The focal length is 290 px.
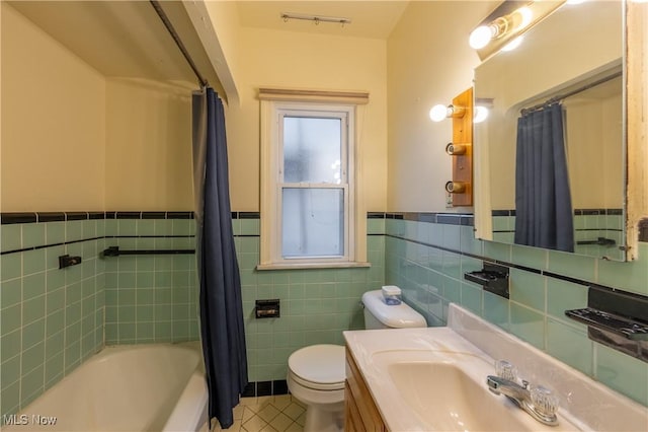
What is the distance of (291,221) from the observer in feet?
6.93

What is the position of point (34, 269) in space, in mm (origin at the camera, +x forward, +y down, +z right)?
(1396, 256, -1391)

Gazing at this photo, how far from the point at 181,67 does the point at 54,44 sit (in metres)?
0.60

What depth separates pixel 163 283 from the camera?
1982mm

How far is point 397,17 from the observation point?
6.19 feet

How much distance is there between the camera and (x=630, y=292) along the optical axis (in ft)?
2.09

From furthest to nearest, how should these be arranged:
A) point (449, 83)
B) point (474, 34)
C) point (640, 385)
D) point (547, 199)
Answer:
point (449, 83) > point (474, 34) > point (547, 199) > point (640, 385)

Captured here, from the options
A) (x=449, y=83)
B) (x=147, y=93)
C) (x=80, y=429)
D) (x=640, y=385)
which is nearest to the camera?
(x=640, y=385)

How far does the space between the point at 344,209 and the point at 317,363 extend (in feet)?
3.40

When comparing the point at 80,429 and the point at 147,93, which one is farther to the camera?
the point at 147,93

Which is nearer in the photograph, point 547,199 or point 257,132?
point 547,199

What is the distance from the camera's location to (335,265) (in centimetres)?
206

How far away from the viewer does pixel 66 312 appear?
1.61 m

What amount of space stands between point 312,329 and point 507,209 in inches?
59.7

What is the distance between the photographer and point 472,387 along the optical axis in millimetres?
890

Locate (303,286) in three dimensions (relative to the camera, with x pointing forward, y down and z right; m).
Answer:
(2.04, 0.49, -0.15)

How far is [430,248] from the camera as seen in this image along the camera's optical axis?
1.47 meters

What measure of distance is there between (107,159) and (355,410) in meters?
2.11

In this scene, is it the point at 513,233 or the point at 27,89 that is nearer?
the point at 513,233

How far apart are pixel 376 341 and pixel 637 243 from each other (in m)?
0.80

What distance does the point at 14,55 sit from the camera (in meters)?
1.30

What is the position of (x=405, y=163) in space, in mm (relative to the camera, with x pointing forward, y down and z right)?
(1812, -326, 509)

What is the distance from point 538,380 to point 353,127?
1.74 m
